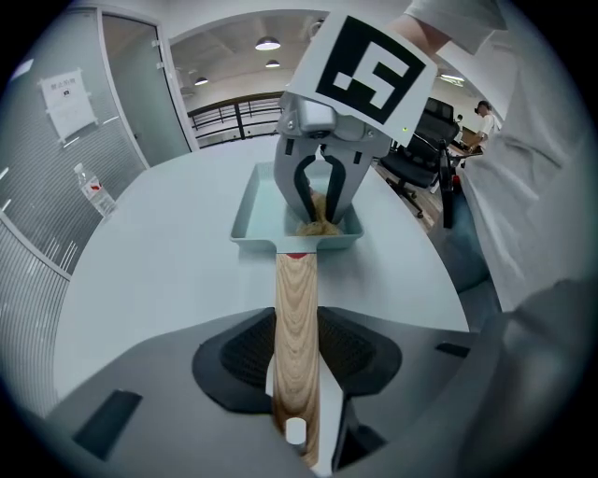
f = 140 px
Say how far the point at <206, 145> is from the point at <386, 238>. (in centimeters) 305.2 centimeters.
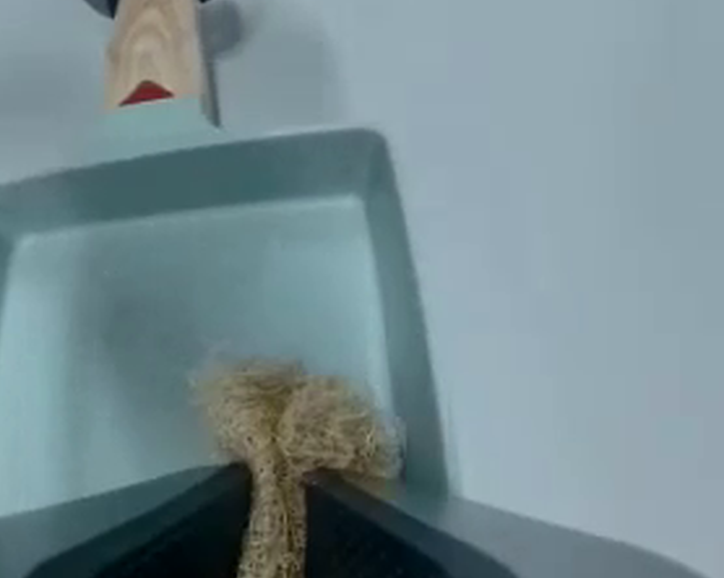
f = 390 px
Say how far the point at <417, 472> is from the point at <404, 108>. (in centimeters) 13.9 centimeters.
